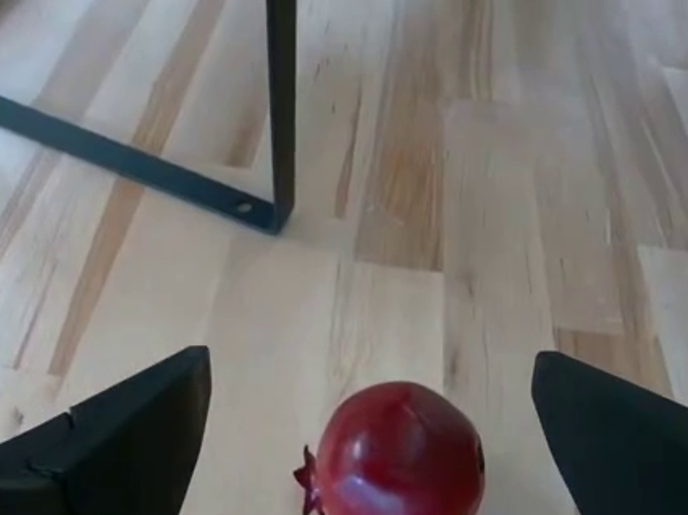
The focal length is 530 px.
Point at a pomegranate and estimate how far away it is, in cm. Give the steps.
Pixel: (399, 468)
Endpoints: (325, 432), (477, 510)
Size in pixels = √((477 − 325)² + (510 − 432)²) = 171 px
Physical size ≈ 4.6 cm
Depth = focal length × physical size ÷ size in pixels = 530 × 4.6 ÷ 171 = 14.3 cm
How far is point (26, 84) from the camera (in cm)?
27.0
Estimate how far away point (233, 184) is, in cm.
24.2
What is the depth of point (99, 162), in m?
0.24
